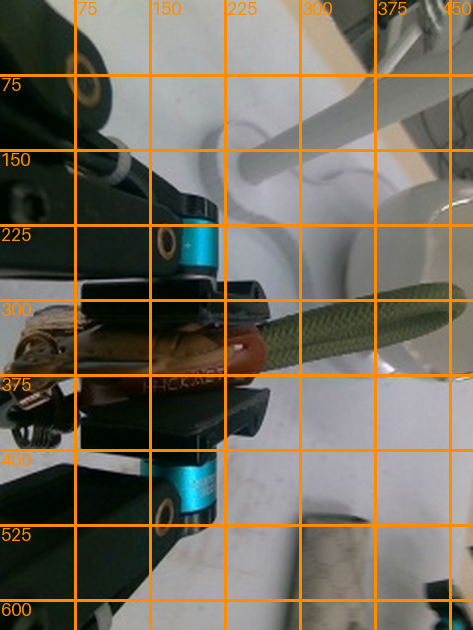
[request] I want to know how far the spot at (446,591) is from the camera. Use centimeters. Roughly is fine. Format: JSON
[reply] {"estimate_cm": 30}
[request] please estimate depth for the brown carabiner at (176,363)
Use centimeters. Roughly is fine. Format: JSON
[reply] {"estimate_cm": 9}
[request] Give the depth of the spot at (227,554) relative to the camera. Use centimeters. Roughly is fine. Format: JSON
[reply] {"estimate_cm": 25}
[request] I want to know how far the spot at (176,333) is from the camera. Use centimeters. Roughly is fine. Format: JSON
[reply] {"estimate_cm": 9}
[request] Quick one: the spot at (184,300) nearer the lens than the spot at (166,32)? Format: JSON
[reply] {"estimate": true}
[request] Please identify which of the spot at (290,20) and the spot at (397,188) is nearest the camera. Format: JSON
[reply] {"estimate": "spot at (290,20)"}
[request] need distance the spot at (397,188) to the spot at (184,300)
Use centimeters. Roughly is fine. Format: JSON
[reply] {"estimate_cm": 36}
